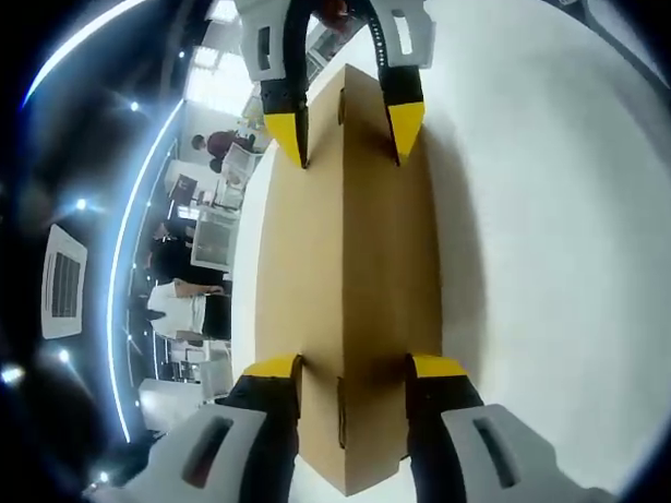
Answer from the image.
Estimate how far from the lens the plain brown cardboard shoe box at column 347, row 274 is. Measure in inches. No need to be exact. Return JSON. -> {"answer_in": 4}
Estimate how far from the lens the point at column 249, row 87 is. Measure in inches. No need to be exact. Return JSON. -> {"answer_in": 142}
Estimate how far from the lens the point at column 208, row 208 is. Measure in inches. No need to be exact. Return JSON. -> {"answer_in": 62}
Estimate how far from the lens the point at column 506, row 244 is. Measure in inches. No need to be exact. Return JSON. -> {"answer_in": 5}
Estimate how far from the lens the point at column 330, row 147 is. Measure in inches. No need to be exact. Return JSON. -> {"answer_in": 5}
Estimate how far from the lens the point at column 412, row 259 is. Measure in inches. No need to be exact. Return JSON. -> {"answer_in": 5}
